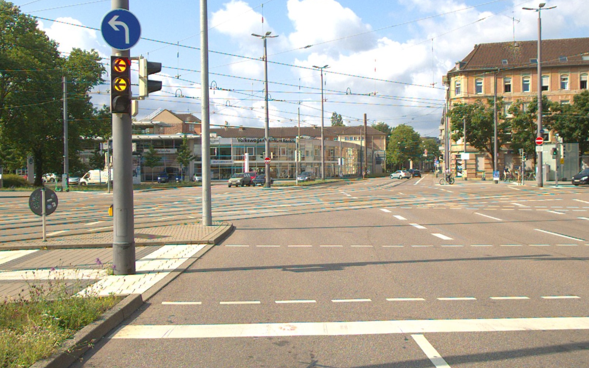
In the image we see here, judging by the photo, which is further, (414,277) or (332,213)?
(332,213)

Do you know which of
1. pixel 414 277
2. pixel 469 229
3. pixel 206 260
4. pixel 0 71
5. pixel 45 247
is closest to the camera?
pixel 414 277

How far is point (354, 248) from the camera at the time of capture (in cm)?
1316

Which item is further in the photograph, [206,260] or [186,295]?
[206,260]

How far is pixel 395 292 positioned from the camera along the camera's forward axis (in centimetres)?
819

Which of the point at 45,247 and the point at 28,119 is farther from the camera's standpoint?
the point at 28,119

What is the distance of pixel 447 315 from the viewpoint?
6939 mm

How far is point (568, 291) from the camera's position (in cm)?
853

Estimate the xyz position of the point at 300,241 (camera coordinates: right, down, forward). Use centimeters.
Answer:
(14, 127, 1436)

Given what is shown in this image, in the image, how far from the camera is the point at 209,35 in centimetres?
1680

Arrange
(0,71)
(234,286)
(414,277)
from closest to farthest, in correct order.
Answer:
(234,286) < (414,277) < (0,71)

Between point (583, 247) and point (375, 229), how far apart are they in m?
5.67

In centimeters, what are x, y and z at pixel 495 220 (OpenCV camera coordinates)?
(662, 116, 2052)

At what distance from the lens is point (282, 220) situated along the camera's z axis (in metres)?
20.1

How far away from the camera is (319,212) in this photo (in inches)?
922

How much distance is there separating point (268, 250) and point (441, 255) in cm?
343

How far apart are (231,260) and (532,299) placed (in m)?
5.22

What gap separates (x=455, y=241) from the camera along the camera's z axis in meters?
14.9

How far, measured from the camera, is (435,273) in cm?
980

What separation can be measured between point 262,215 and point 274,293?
548 inches

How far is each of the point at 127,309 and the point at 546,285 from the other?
19.3 ft

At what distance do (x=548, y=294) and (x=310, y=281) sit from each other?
320cm

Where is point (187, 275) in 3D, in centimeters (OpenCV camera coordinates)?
(-163, 133, 940)
